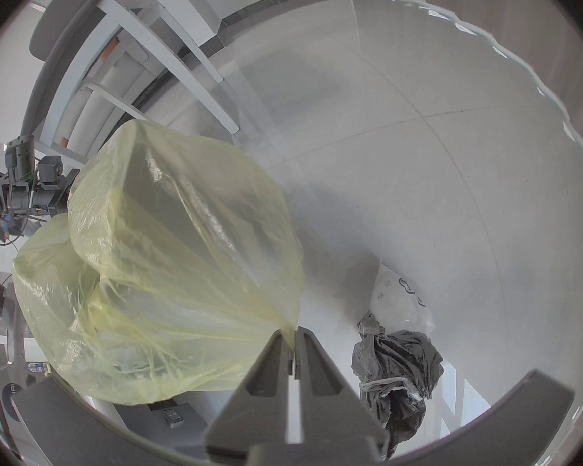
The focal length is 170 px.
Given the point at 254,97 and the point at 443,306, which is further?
the point at 254,97

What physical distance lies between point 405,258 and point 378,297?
80 mm

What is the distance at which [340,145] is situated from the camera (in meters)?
0.294

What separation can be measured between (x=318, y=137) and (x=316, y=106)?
3.69 inches

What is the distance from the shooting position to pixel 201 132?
1.523 ft

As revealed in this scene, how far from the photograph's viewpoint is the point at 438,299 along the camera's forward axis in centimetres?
19.3

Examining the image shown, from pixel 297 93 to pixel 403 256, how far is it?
0.425 m

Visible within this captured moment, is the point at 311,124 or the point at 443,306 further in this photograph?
the point at 311,124

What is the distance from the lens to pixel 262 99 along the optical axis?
400mm

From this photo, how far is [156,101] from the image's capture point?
0.829 meters

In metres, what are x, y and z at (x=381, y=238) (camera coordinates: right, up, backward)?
(0.133, -0.007, -0.240)

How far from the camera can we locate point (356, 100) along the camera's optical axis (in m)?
0.303

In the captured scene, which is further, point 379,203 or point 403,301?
point 379,203

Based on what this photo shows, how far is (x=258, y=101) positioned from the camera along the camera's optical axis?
404 mm

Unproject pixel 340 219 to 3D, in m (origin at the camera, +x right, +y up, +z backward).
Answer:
(0.077, 0.021, -0.268)

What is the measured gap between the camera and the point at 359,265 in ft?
0.800

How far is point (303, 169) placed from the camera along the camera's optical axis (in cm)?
30.9

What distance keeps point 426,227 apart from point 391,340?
190 millimetres

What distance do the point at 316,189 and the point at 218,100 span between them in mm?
517

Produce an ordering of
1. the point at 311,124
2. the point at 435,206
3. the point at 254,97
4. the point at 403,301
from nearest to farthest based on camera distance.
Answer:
the point at 403,301, the point at 435,206, the point at 311,124, the point at 254,97

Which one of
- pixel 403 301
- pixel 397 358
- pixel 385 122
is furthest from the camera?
pixel 385 122

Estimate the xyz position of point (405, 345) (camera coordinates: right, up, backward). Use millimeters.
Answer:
(78, -75, -92)

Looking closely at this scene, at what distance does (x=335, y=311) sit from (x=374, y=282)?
2.80 inches
